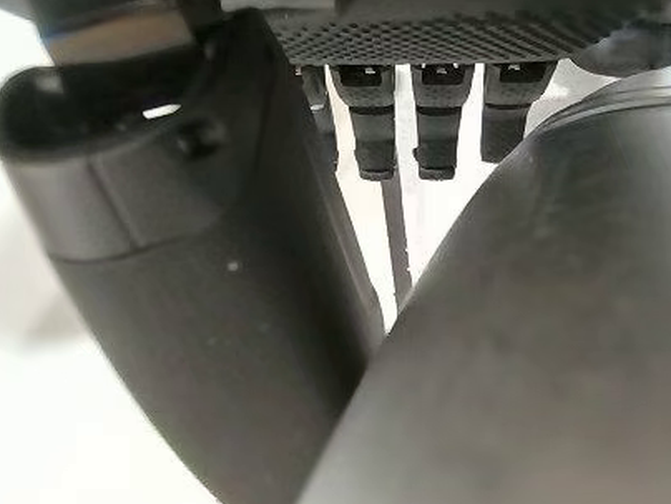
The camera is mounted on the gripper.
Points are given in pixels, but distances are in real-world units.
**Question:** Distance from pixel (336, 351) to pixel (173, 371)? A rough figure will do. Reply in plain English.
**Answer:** Best guess: 2 cm.

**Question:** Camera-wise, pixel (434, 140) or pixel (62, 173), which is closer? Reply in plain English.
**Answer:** That would be pixel (62, 173).

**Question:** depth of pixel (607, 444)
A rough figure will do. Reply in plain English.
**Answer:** Looks like 5 cm.

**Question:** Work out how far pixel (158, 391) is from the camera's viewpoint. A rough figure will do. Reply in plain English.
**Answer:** Its depth is about 7 cm.

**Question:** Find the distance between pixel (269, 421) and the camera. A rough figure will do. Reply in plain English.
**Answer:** Maybe 7 cm.

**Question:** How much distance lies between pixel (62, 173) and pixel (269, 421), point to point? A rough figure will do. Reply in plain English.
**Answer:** About 4 cm, straight-line.

